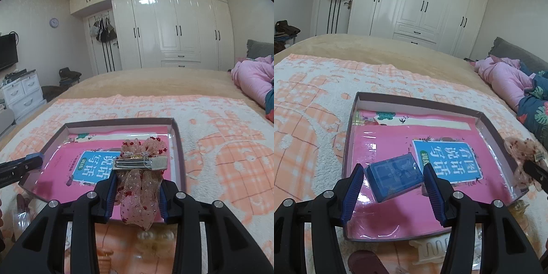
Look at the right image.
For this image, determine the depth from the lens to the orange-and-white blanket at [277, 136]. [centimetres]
17.2
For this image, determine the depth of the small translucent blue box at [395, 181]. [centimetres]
10.2
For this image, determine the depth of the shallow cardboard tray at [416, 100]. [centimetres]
27.1
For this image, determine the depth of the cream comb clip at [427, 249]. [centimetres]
9.3
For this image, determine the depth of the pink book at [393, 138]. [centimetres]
23.0
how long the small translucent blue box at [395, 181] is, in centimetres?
4.2
